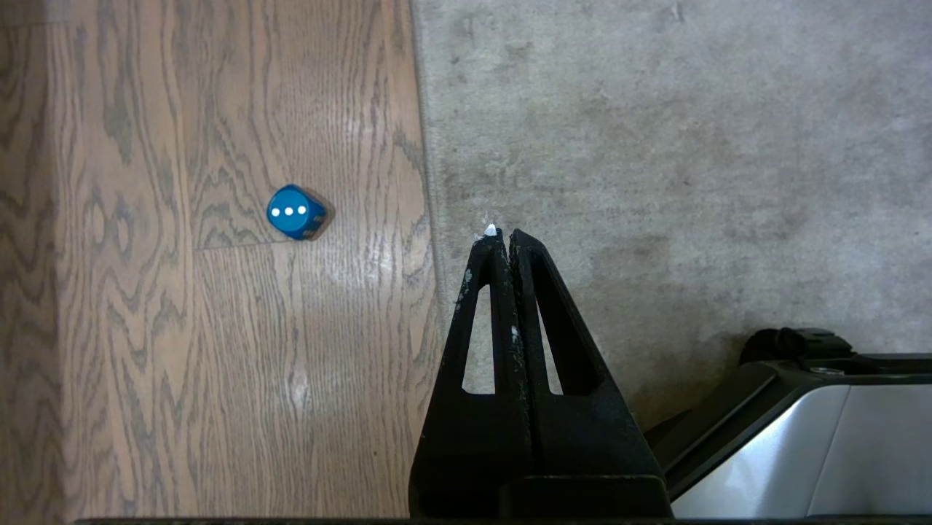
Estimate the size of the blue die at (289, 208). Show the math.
Real span: about 5.9 cm
Edges: (272, 196), (317, 229)
Span in pixels = sqrt((317 - 272)^2 + (229 - 196)^2) = 56 px
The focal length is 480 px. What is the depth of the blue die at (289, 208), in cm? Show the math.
Distance from the camera = focal length * real span / span in pixels = 480 * 5.9 / 56 = 50.6 cm
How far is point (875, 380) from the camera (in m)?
0.322
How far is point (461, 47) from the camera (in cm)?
56.1
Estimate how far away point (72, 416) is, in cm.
58.0
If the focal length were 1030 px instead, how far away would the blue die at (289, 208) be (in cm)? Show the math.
Distance from the camera = focal length * real span / span in pixels = 1030 * 5.9 / 56 = 108.5 cm
